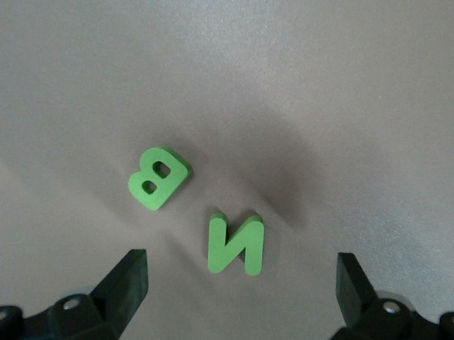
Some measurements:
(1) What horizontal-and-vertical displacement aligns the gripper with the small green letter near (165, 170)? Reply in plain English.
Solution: Needs 0.044 m to the left and 0.047 m up to point at the small green letter near (165, 170).
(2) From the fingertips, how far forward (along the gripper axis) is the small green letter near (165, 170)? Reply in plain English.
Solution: About 0.019 m along the axis.
